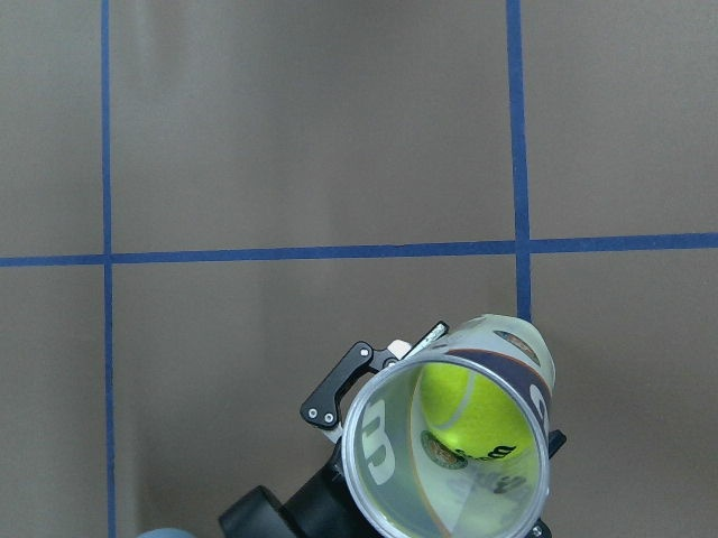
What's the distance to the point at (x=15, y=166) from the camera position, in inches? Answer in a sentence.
The depth of the point at (x=15, y=166) is 22.4 inches.
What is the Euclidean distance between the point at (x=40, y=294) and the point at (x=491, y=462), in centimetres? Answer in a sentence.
The distance from the point at (x=40, y=294) to the point at (x=491, y=462) is 51.9 centimetres.
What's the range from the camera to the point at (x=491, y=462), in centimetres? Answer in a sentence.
The point at (x=491, y=462) lies at roughly 23.4 centimetres from the camera.
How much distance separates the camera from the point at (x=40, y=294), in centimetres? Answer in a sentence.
Looking through the camera, the point at (x=40, y=294) is about 55.6 centimetres away.
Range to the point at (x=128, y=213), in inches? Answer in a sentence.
The point at (x=128, y=213) has a depth from the camera of 20.2 inches.
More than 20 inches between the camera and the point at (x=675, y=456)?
no
